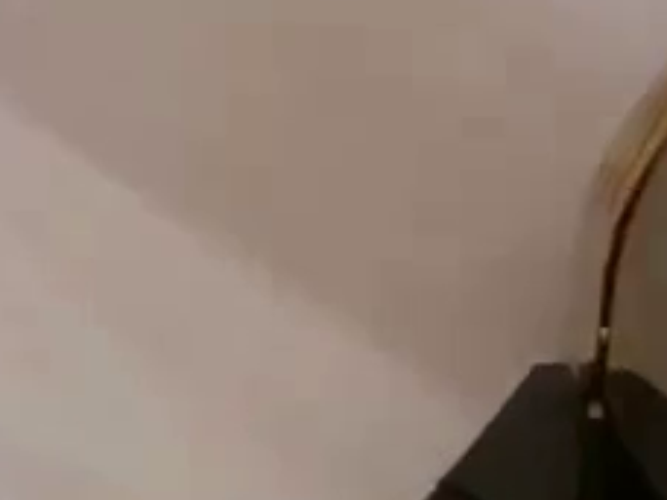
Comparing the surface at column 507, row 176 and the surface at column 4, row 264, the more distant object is the surface at column 4, row 264.
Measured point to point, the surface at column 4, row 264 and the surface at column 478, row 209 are 75 mm apart.
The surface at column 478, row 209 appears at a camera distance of 119 mm.
